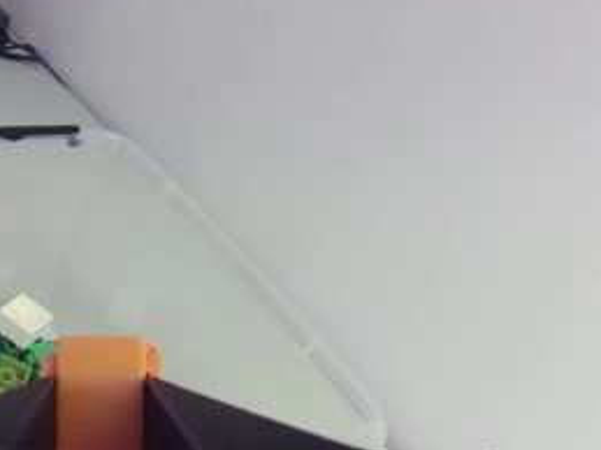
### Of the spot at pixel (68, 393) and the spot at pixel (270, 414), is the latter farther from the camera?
yes

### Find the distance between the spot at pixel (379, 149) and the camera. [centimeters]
Its depth is about 54.9 cm.

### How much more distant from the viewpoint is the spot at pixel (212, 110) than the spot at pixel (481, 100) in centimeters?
Something like 18.1 cm.

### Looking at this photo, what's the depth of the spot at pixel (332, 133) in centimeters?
I'd say 57.6 cm.

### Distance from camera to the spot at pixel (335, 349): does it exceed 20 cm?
yes

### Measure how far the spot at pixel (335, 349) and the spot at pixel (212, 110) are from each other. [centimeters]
It comes to 33.2 cm.

